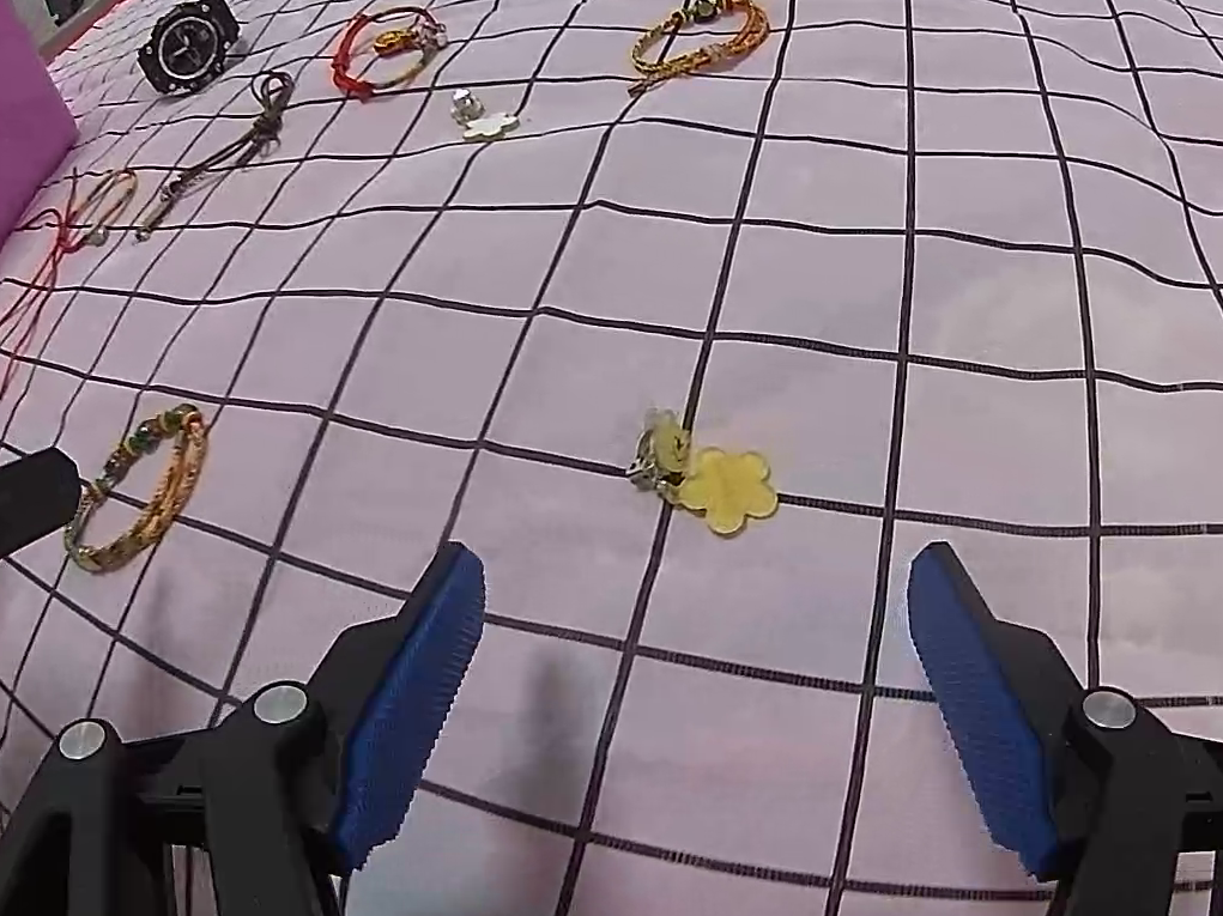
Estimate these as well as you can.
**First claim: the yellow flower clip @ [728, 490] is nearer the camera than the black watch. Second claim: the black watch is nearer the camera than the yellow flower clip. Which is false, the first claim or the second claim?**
The second claim

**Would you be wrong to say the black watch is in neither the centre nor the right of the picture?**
No

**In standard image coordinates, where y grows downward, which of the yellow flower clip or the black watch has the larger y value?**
The yellow flower clip

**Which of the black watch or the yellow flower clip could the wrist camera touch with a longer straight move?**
The black watch

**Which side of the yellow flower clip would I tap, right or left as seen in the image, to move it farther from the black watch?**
Left

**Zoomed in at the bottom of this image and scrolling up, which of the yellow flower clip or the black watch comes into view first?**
The yellow flower clip

